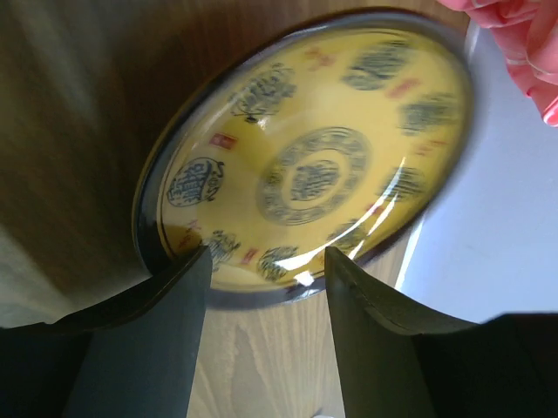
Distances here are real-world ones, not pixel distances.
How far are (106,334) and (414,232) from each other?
0.385 meters

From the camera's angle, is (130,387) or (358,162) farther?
(358,162)

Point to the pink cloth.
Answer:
(523,43)

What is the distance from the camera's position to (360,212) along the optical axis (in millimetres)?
171

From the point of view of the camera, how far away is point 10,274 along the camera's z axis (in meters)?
0.099

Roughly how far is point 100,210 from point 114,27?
0.054m

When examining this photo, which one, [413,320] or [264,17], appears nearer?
[413,320]

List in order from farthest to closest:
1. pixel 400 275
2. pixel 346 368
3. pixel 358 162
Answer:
pixel 400 275 > pixel 358 162 > pixel 346 368

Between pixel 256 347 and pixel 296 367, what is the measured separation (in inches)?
3.75

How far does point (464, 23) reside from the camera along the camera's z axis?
0.241 metres

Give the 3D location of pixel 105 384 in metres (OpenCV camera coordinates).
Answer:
(-0.032, 0.031, 0.062)

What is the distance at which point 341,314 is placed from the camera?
0.107 meters

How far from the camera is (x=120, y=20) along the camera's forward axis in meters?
0.089

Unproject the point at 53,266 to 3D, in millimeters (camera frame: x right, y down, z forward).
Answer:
(-72, 17, 107)

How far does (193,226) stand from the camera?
12.6 centimetres

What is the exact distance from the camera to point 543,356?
0.101 ft

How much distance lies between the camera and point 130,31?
0.302 ft

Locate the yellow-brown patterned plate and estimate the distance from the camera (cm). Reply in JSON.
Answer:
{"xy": [323, 166], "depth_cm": 14.1}
